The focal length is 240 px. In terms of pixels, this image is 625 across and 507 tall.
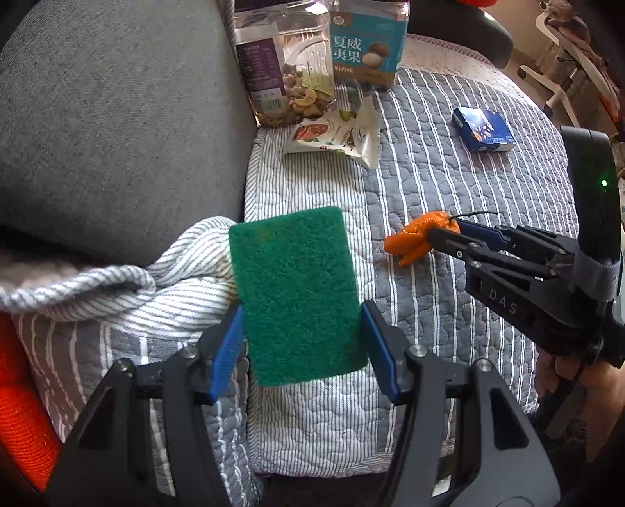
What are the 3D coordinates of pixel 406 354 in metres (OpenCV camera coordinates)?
(0.036, 0.038, 0.072)

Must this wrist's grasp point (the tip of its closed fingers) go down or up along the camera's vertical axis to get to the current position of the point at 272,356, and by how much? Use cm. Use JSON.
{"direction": "down", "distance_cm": 2.0}

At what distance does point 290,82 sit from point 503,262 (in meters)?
0.269

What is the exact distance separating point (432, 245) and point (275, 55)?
21.3cm

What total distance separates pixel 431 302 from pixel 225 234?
0.182 metres

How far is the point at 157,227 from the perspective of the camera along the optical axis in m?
0.098

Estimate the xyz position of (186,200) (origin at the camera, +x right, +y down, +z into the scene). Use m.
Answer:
(-0.063, -0.024, 0.119)

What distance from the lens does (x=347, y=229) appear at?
0.215m

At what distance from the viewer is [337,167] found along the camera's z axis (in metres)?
0.232

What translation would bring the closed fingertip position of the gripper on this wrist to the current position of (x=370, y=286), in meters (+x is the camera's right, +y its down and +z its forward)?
(0.060, 0.001, 0.069)

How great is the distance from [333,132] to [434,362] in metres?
0.230

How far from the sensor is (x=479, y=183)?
0.219m

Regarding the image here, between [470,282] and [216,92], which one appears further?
[216,92]

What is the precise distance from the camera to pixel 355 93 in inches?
10.23

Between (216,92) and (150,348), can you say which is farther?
(216,92)

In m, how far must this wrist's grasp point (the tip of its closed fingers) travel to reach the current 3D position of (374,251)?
0.105

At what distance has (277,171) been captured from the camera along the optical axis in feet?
0.758

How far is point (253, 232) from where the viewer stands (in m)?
0.115

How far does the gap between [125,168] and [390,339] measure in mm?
121

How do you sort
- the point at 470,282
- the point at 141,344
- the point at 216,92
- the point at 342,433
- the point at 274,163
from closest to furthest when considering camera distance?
the point at 141,344 < the point at 470,282 < the point at 216,92 < the point at 342,433 < the point at 274,163

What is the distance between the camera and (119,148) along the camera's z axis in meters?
0.065

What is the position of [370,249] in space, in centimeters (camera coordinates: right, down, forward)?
(6.2, 0.4, 21.0)

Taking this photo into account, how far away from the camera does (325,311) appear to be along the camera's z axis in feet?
0.362

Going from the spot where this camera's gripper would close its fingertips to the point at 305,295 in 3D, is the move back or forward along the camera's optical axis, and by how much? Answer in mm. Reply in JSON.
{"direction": "back", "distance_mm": 19}

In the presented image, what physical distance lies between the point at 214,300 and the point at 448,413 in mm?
236

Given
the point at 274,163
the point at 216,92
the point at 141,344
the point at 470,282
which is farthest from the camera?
the point at 274,163

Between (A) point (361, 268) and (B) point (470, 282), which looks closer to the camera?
(B) point (470, 282)
